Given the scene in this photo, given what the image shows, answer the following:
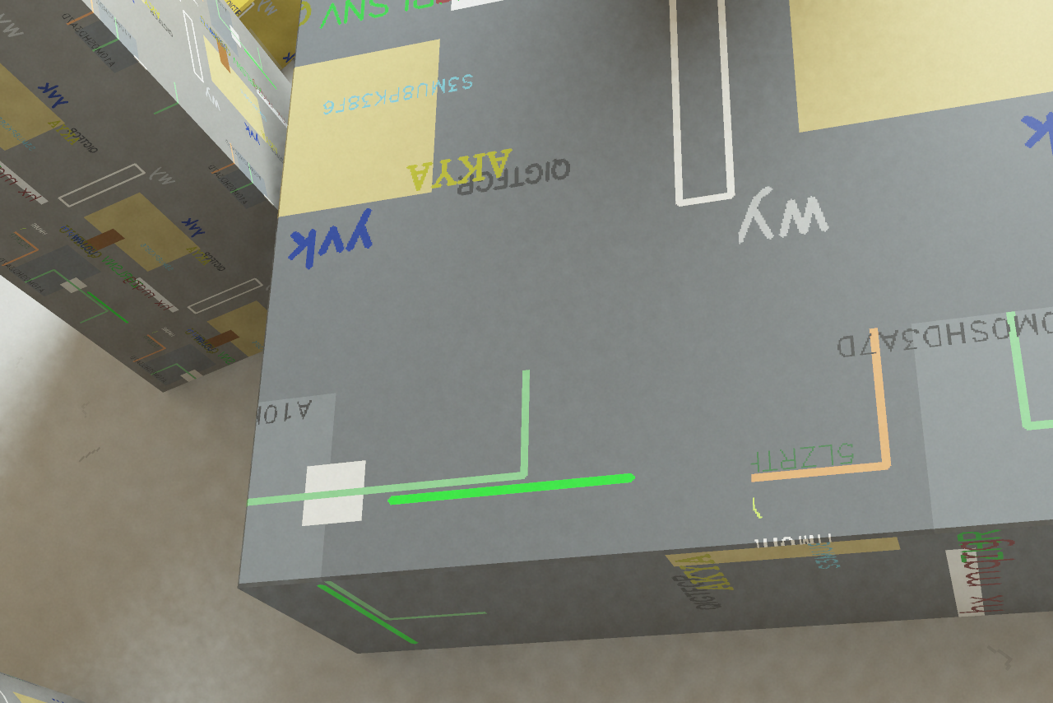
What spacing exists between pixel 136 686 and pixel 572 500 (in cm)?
15.8

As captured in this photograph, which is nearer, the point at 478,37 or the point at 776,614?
the point at 776,614

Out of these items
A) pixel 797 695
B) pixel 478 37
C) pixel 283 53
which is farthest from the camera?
pixel 283 53

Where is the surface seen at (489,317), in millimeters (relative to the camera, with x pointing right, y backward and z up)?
(-8, -319, 8)

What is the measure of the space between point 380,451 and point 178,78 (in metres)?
0.099

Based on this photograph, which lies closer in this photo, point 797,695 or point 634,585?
point 634,585

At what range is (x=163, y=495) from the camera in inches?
16.03

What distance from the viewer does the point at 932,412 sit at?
0.278m

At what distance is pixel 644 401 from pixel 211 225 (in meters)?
0.130

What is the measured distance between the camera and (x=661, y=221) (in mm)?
315

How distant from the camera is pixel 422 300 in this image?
12.87 inches

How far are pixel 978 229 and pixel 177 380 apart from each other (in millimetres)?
237

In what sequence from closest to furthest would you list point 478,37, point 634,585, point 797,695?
point 634,585, point 797,695, point 478,37

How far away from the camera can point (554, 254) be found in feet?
1.052

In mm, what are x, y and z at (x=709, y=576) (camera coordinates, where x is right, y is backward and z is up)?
(39, -297, -47)

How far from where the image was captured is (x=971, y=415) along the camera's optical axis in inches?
10.82

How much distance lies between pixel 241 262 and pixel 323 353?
0.060m

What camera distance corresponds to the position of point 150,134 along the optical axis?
326 mm

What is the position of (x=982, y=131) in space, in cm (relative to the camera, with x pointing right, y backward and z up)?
(9.7, -30.0, 4.7)

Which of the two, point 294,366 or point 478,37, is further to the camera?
point 478,37

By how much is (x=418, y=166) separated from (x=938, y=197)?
0.123 meters

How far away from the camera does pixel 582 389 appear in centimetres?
30.4

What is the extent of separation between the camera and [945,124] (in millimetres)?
303
